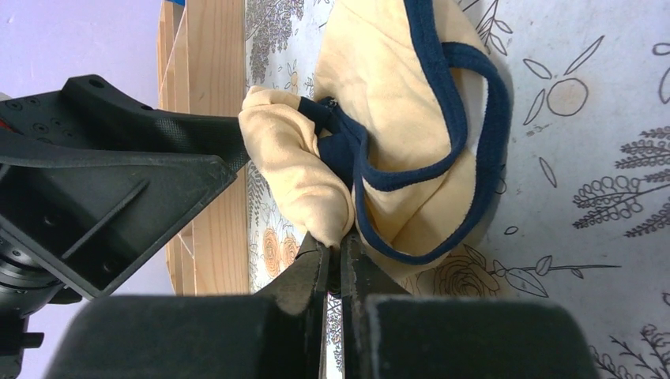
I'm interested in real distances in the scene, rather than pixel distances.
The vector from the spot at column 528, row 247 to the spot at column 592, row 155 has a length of 0.028 meters.
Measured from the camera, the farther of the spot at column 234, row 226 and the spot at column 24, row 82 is the spot at column 24, row 82.
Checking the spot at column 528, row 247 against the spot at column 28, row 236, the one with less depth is the spot at column 528, row 247.
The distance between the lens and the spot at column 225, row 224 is 0.311 meters.
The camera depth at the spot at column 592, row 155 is 0.078 meters.
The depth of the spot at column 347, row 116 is 0.145 meters.
